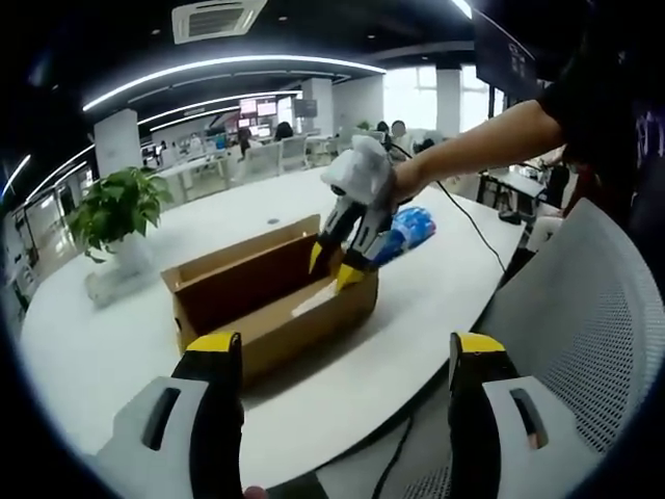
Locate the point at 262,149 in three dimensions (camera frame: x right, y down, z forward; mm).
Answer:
(-779, -904, 1921)

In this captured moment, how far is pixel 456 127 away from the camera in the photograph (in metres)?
4.02

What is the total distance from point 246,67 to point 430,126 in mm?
4591

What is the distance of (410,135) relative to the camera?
3.59 m

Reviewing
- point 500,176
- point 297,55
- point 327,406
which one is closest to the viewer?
point 327,406

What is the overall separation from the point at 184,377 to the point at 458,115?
5.52 m

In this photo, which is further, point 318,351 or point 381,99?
point 381,99

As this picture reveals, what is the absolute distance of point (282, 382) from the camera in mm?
246

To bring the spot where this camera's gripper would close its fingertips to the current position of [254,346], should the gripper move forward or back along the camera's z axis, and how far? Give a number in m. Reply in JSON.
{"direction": "forward", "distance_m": 0.090}

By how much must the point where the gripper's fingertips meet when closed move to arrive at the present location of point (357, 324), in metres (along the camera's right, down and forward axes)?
(0.028, 0.082, 0.209)

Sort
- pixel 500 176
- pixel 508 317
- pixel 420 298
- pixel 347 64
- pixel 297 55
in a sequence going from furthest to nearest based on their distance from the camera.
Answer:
pixel 347 64
pixel 297 55
pixel 500 176
pixel 420 298
pixel 508 317

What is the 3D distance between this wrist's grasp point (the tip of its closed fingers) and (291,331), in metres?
0.14

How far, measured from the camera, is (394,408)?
0.21 meters

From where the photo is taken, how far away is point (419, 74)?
4.06 m

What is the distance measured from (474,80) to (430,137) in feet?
6.32

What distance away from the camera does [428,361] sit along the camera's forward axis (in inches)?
10.43

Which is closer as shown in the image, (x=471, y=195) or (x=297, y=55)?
(x=471, y=195)

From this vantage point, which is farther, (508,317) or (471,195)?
(471,195)

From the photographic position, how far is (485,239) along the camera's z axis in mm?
537

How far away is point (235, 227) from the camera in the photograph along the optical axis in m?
0.65

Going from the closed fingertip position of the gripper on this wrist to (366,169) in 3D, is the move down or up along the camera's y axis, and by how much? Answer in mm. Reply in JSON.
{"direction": "up", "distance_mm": 132}

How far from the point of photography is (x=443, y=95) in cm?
392.1

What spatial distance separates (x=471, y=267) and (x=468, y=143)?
0.992 ft

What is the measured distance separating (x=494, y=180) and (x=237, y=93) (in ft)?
22.79

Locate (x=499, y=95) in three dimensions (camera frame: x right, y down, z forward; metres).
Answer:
(3.344, -3.117, 2.976)

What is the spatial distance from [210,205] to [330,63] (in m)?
5.56

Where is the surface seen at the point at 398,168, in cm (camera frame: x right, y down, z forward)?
(7.7, -9.9, 28.3)
